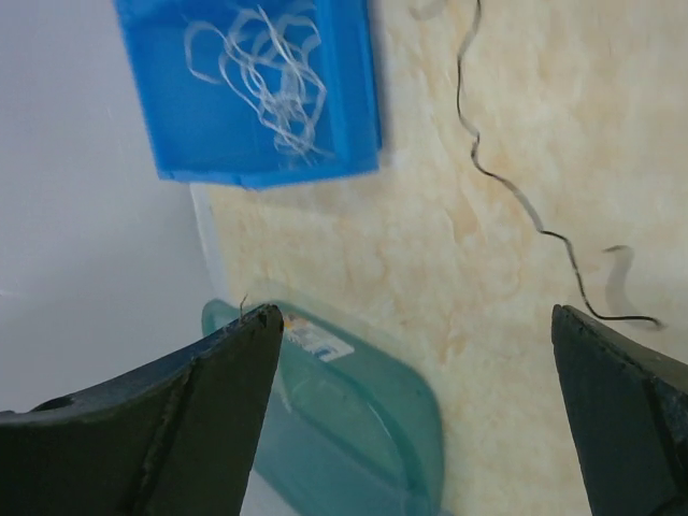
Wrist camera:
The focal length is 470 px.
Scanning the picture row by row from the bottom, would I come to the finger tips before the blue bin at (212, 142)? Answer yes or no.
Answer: Yes
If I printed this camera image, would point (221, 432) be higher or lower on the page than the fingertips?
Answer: Lower
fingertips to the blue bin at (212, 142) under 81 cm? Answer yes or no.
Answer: Yes
